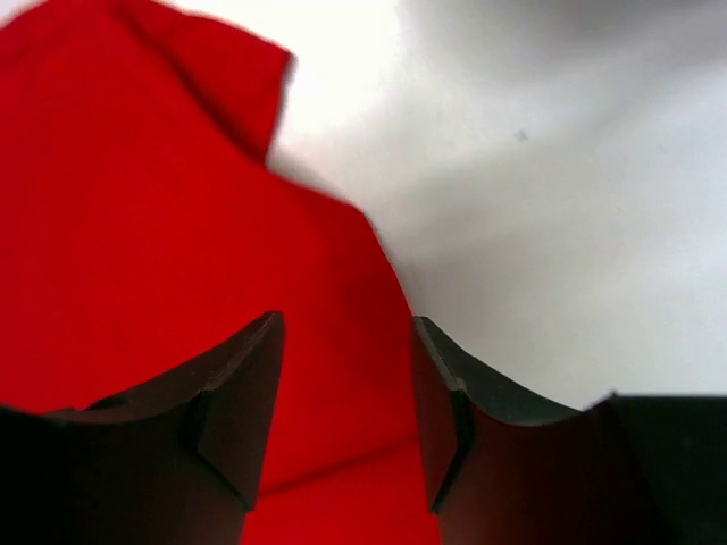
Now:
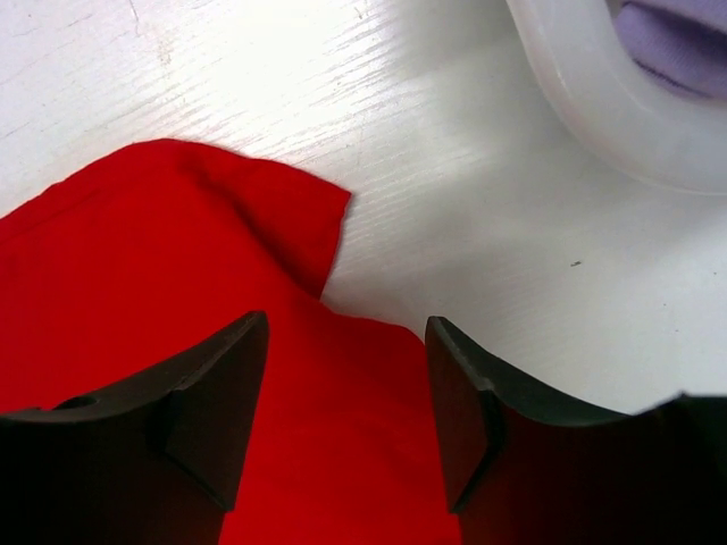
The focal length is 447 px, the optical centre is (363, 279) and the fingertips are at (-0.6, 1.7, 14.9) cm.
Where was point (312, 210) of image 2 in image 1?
[251, 72]
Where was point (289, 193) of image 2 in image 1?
[226, 52]
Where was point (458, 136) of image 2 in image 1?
out of view
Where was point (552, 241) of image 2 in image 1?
[496, 107]
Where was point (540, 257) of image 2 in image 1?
[483, 125]
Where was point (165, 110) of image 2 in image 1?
out of view
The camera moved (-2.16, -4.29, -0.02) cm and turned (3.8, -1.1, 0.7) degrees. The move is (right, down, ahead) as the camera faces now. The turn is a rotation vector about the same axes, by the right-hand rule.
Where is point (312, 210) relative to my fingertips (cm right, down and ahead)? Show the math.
Match in image 1: (251, 72)
Lens distortion: small
With the camera's turn undone = (251, 72) rotated by (-3.8, 1.1, -0.7) degrees = (261, 109)
Disparity in y = 109 − 210 = -101 px
Pixels from centre = 109 − 279 = -170 px
Depth = (focal length × move down − pixels from centre × move ahead) ÷ disparity = (447 × (-4.29) − (-170) × (-0.02)) ÷ (-101) = (-1917.63 − 3.4) ÷ (-101) = -1921.03 ÷ (-101) = 19.0 cm
Right of the camera = (x − centre x) × depth ÷ focal length = (312 − 363) × 19.0 ÷ 447 = -2.2 cm
Down from the camera = (y − centre y) × depth ÷ focal length = (210 − 279) × 19.0 ÷ 447 = -2.9 cm
From the fingertips = (right, down, depth) − fingertips = (-2.2, -2.9, 19.0) − (-0.6, 1.7, 14.9) = (-1.6, -4.6, 4.1) cm
If I closed now, would that point be between the fingertips? no
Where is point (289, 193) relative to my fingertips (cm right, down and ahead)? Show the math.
Match in image 1: (226, 52)
Lens distortion: small
With the camera's turn undone = (226, 52) rotated by (-3.8, 1.1, -0.7) degrees = (237, 91)
Disparity in y = 91 − 193 = -102 px
Pixels from centre = 91 − 279 = -188 px
Depth = (focal length × move down − pixels from centre × move ahead) ÷ disparity = (447 × (-4.29) − (-188) × (-0.02)) ÷ (-102) = (-1917.63 − 3.76) ÷ (-102) = -1921.39 ÷ (-102) = 18.8 cm
Right of the camera = (x − centre x) × depth ÷ focal length = (289 − 363) × 18.8 ÷ 447 = -3.1 cm
Down from the camera = (y − centre y) × depth ÷ focal length = (193 − 279) × 18.8 ÷ 447 = -3.6 cm
From the fingertips = (right, down, depth) − fingertips = (-3.1, -3.6, 18.8) − (-0.6, 1.7, 14.9) = (-2.5, -5.3, 3.9) cm
If I closed now, would that point be between the fingertips? no
